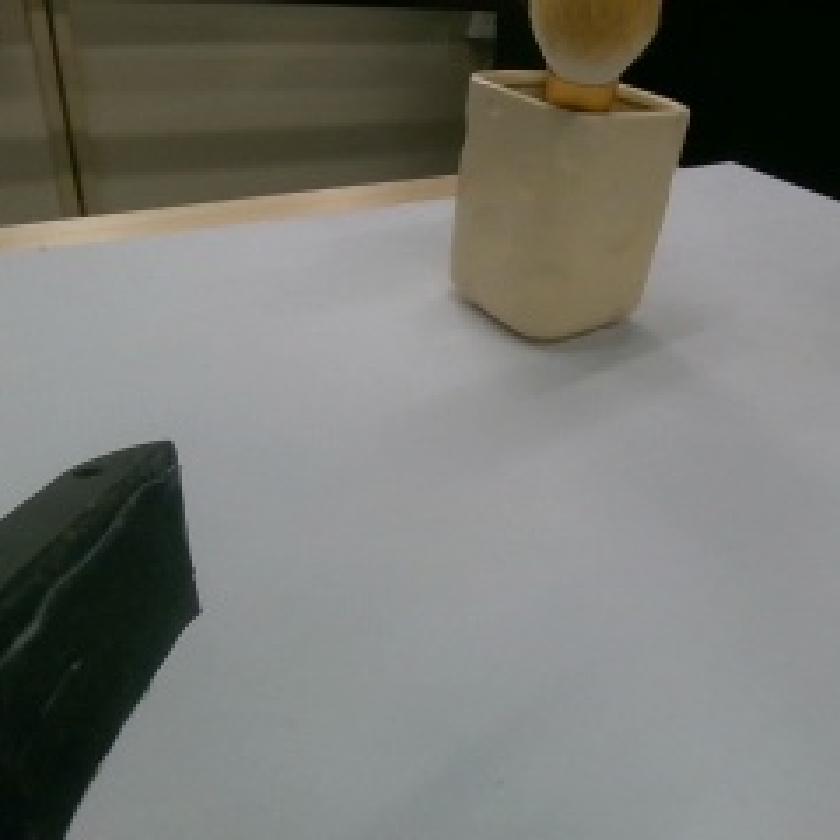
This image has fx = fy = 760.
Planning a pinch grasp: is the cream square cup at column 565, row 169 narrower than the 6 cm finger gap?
No
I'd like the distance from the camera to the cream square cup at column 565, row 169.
The estimated depth of the cream square cup at column 565, row 169 from the camera is 315 mm.
